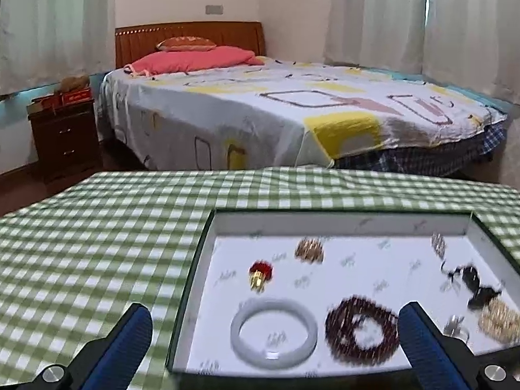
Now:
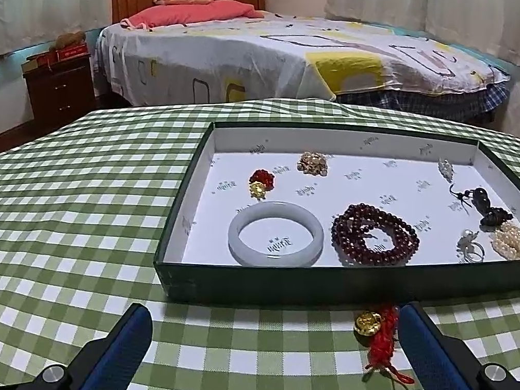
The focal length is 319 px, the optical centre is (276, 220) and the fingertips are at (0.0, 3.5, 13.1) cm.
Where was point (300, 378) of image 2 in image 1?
out of view
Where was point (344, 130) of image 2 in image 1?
[340, 214]
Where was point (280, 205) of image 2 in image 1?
[278, 300]
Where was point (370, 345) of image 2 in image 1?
out of view
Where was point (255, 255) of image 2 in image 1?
[255, 352]
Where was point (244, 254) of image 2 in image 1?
[245, 350]
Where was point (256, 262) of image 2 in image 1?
[256, 359]
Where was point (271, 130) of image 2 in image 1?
[270, 217]
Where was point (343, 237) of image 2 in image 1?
[335, 332]
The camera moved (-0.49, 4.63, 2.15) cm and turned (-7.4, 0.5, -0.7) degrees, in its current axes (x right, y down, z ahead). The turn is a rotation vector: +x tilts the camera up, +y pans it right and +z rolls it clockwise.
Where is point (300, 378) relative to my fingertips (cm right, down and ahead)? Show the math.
Same point in image 1: out of view, so can't triangulate
Depth by eye ≈ 15.4 cm
Right of the camera ≈ 1.3 cm
Down from the camera ≈ 8.4 cm
From the fingertips = (right, down, depth) - fingertips = (1.3, 8.4, 15.4) - (0.0, 3.5, 13.1) = (1.3, 4.9, 2.3) cm
Between the fingers? no
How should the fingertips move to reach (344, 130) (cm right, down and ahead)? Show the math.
Same point in image 1: (340, 214)
Lens distortion: too large to triangulate
Depth by eye ≈ 33.7 cm
Right of the camera ≈ 7.5 cm
Down from the camera ≈ -9.9 cm
From the fingertips = (right, down, depth) - fingertips = (7.5, -9.9, 33.7) - (0.0, 3.5, 13.1) = (7.5, -13.4, 20.6) cm
Between the fingers? no
